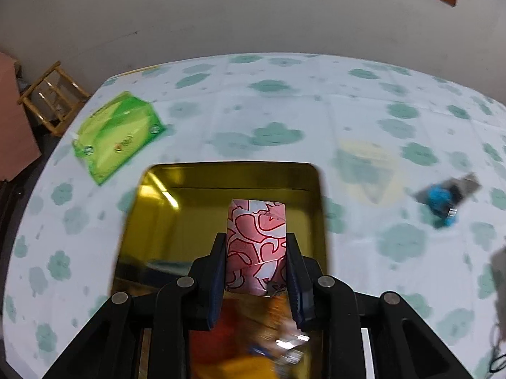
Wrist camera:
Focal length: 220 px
Q: Which is larger in real life: the pink patterned snack packet at column 256, row 223 or the green tissue pack at column 126, row 124?
a) the green tissue pack b) the pink patterned snack packet
A: a) the green tissue pack
Q: Relative to the pink patterned snack packet at column 256, row 223, tell me if the green tissue pack at column 126, row 124 is right or left in the image.
a) left b) right
A: a) left
Q: Direction in the image for moving the pink patterned snack packet at column 256, row 223 to the green tissue pack at column 126, row 124? Select up or down.
a) up b) down
A: a) up
